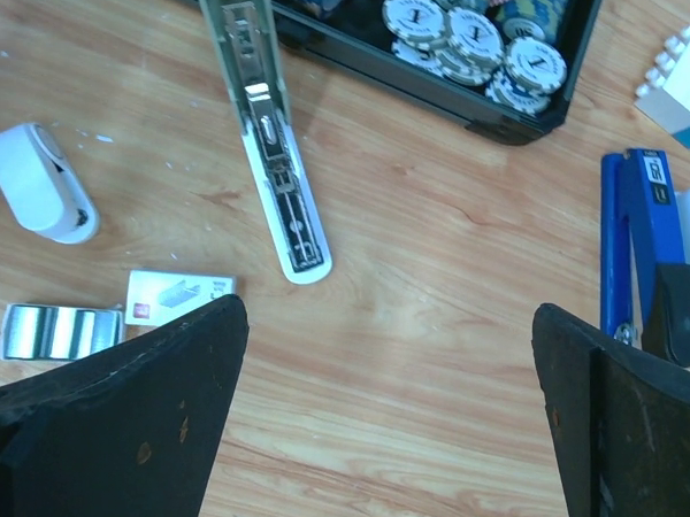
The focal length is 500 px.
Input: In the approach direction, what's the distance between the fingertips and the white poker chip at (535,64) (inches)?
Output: Along the gripper's pointing direction, the white poker chip at (535,64) lies ahead of the fingertips by 7.8 inches.
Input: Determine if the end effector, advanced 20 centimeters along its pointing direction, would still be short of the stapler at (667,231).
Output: Nope.
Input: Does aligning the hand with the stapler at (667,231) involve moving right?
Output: Yep.
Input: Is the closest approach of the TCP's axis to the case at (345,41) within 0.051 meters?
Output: Yep.
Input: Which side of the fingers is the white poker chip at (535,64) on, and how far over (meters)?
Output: The left/right gap between the gripper fingers and the white poker chip at (535,64) measures 0.084 meters to the right.
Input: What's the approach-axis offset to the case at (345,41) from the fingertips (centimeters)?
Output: In the gripper's forward direction, the gap from the tips to the case at (345,41) measures 18.0 centimeters.
